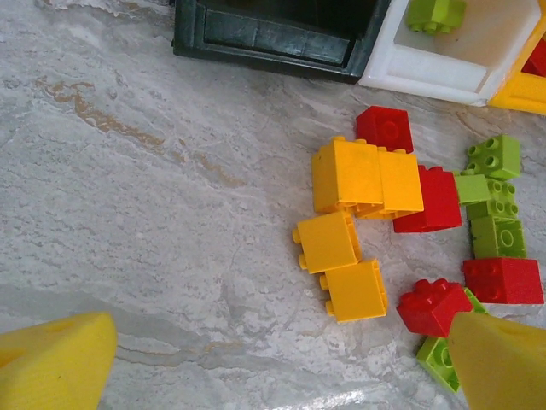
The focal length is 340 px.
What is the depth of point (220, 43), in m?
0.186
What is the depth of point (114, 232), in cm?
17.6
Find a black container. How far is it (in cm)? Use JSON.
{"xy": [322, 38], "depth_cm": 20.2}
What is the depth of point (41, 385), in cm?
6.7
